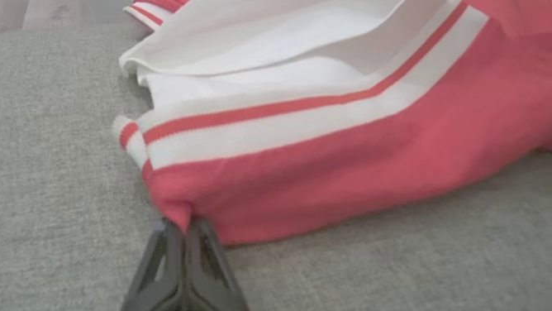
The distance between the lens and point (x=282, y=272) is 10.1cm.
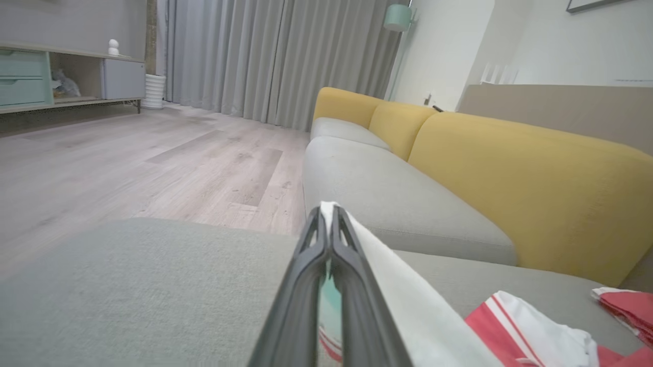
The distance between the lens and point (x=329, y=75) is 334.6cm.
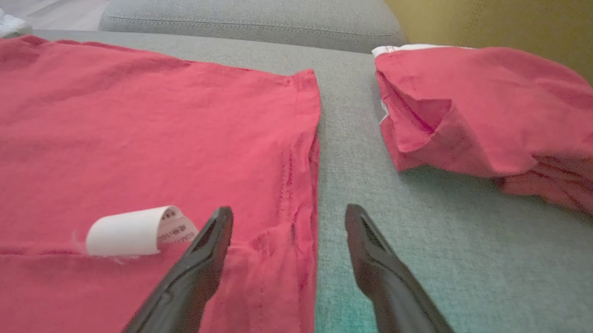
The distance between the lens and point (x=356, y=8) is 51.0cm.
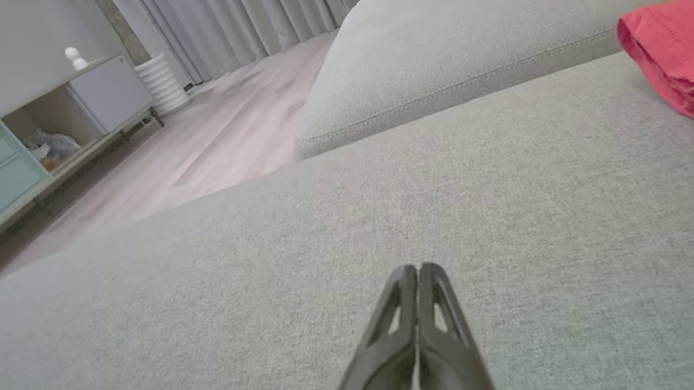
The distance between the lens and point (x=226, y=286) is 27.3cm.
